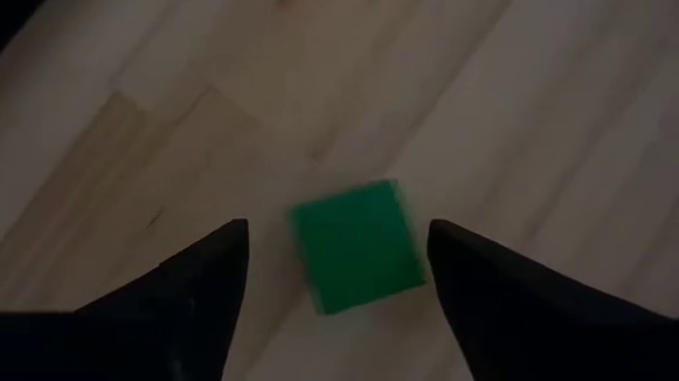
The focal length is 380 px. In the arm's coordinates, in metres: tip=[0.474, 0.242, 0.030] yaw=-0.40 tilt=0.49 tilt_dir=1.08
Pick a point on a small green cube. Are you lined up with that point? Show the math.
Small green cube: at (353, 233)
Spot straight below the gripper: (342, 240)
Offset right in the image ~ 0.001 m
Offset up in the image ~ 0.002 m
Image right, in the arm's axes = (cos(yaw), sin(yaw)) = (cos(-0.40), sin(-0.40)) = (0.921, -0.389)
Image up, in the arm's axes = (-sin(yaw), cos(yaw)) = (0.389, 0.921)
Move = offset right * image right + offset up * image up = 0.001 * (0.921, -0.389) + 0.002 * (0.389, 0.921) = (0.002, 0.001) m
Goal = tip + move = (0.474, 0.242) + (0.002, 0.001) = (0.476, 0.243) m
Length of the move = sqrt(0.002**2 + 0.001**2) = 0.002 m
Lined up (within 0.02 m)? 0.002 < 0.02, so yes
